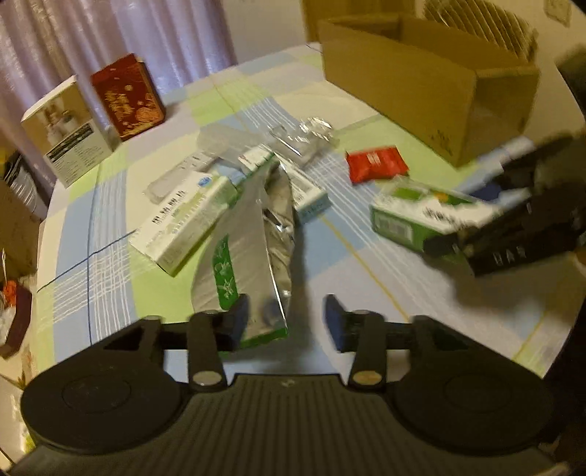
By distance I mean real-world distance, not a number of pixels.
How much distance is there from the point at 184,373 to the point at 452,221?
249 mm

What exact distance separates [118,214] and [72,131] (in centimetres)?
23.1

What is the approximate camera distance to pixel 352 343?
9.9 cm

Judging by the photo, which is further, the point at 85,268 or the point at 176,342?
the point at 85,268

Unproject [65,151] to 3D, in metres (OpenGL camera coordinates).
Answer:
(-0.426, 0.159, -0.375)

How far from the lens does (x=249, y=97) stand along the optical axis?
18.68 inches

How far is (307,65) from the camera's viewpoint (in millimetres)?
546

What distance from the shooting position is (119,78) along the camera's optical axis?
0.373 metres

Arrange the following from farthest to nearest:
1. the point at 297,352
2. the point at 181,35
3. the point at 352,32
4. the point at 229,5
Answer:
the point at 181,35 > the point at 229,5 > the point at 352,32 > the point at 297,352

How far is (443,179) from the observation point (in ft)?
0.926

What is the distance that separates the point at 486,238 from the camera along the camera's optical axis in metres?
0.136

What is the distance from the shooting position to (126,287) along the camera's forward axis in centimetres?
26.0

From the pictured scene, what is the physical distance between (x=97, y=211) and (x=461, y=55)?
67.7cm

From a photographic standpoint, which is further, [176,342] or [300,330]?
[300,330]

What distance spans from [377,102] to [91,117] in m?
0.505

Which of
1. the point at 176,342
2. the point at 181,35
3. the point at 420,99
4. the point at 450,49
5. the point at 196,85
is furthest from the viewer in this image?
the point at 181,35

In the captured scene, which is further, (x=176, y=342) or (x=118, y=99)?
(x=118, y=99)

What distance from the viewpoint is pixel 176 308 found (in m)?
0.238

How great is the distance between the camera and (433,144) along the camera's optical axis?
308 mm

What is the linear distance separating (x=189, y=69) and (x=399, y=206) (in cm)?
148.1

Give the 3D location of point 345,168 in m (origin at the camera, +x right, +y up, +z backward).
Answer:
(0.067, 0.078, -0.315)

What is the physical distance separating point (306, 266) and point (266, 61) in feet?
1.991

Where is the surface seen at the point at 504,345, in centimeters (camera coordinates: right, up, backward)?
(18.1, -9.3, -16.2)
